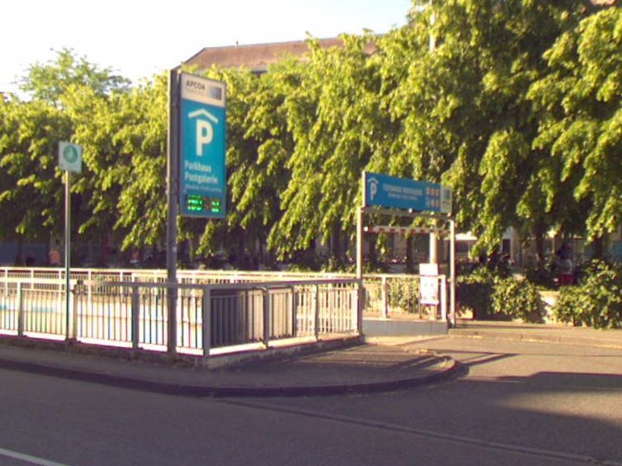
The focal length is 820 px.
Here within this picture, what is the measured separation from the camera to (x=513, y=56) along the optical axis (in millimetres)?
18004

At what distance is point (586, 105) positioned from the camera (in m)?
16.3

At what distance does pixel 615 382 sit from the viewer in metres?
10.4

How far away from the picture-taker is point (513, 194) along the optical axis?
1797cm

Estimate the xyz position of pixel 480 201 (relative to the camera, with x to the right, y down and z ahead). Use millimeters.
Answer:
(3534, -663, 17902)

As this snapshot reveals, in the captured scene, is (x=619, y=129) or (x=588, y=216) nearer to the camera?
(x=619, y=129)

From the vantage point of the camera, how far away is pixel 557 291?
61.0 ft

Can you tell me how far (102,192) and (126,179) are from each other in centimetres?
223

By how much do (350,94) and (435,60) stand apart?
4509 millimetres

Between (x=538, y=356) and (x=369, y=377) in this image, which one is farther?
(x=538, y=356)

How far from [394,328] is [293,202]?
208 inches

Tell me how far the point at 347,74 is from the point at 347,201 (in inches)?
120

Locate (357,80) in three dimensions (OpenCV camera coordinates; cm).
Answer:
(113, -372, 2087)

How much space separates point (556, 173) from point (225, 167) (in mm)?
7202

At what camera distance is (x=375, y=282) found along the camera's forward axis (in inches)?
878

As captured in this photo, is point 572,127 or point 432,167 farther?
point 432,167

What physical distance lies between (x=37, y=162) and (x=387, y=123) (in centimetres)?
1563

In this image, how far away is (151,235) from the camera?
26.6 metres

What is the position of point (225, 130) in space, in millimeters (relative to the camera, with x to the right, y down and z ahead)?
(-1295, -1496, 12185)

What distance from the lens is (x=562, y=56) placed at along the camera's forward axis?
1639 centimetres

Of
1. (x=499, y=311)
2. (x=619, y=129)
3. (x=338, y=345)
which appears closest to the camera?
(x=338, y=345)

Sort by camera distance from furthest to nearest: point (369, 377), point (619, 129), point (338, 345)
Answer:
point (619, 129), point (338, 345), point (369, 377)

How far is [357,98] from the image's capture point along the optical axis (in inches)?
826
